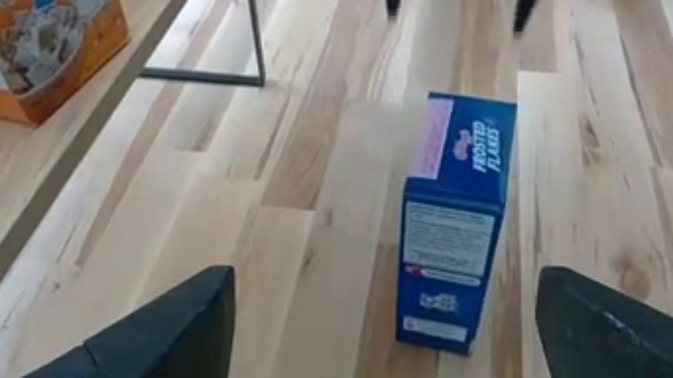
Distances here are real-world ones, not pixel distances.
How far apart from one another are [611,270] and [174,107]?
339mm

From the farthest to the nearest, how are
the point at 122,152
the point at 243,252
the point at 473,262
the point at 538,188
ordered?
the point at 122,152 → the point at 538,188 → the point at 243,252 → the point at 473,262

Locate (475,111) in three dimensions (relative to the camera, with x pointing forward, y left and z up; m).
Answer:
(0.299, -0.065, 0.036)

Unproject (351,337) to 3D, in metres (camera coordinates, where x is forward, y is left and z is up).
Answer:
(0.357, -0.008, -0.083)

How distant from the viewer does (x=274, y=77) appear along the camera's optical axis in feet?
1.732

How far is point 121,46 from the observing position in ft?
0.982

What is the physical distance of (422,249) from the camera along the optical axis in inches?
11.42

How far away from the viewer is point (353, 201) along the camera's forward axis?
428mm

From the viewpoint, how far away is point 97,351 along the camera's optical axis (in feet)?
0.240

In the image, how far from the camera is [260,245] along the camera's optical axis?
0.405 metres

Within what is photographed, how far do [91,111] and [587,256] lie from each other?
293 mm

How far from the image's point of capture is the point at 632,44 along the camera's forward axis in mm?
542

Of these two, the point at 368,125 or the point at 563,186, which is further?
the point at 368,125

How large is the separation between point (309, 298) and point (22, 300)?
17.4 cm

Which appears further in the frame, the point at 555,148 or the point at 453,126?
the point at 555,148

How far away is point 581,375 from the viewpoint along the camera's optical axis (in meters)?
0.092

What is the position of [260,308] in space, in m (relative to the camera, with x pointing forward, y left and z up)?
(0.373, 0.044, -0.069)

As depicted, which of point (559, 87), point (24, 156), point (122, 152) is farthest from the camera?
point (559, 87)

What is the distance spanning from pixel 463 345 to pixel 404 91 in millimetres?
235

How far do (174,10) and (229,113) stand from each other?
0.541 ft

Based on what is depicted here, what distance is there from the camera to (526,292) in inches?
14.67

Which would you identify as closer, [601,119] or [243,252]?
[243,252]

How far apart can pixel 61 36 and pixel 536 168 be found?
12.40 inches
